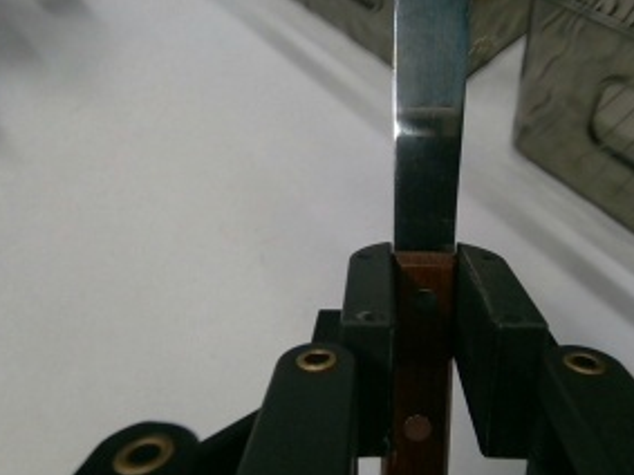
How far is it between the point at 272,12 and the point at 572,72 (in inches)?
7.42

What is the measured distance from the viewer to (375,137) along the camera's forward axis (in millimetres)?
221

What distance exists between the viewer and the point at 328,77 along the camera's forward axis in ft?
0.813

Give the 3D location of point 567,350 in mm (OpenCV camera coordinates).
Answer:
(36, 16, 65)

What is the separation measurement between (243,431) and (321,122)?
0.186m

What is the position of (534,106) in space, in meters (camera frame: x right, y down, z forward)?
(0.081, -0.049, 0.173)

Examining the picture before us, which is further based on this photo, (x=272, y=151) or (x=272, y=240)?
(x=272, y=151)

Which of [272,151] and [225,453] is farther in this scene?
[272,151]

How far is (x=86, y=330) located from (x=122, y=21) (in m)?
0.201

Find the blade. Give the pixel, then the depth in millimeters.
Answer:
[426,113], 86 millimeters

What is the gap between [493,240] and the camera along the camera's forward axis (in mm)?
184

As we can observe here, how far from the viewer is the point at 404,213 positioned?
0.289 ft

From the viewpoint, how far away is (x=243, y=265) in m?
0.205

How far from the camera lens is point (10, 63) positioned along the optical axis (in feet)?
1.046

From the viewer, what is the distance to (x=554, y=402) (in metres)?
0.059

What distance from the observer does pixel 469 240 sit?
0.187 m

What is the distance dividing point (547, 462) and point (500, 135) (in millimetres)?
170

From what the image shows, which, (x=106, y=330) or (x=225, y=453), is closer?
(x=225, y=453)
